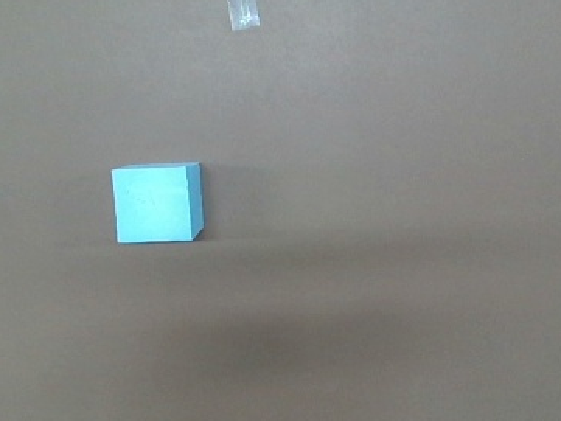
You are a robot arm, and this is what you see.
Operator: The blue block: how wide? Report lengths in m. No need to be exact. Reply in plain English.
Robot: 0.07m, roughly.
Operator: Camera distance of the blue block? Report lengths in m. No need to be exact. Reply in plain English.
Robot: Somewhere near 0.47m.
